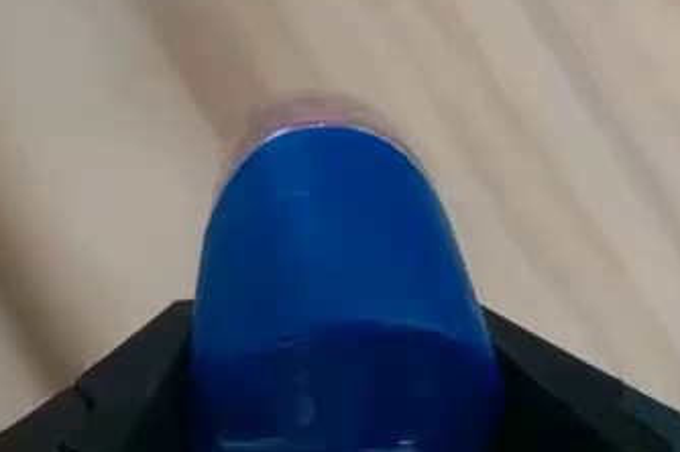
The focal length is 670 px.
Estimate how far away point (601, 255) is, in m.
0.287
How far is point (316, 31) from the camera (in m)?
0.295
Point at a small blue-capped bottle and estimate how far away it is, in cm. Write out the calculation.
Position in the image: (347, 393)
Edge pixels: (194, 337), (487, 337)
Apparent span = 487 − 194 = 293 px
Physical span ≈ 3.7 cm
Depth = focal length × physical span ÷ apparent span = 670 × 3.7 ÷ 293 = 8.5 cm
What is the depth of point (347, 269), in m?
0.083
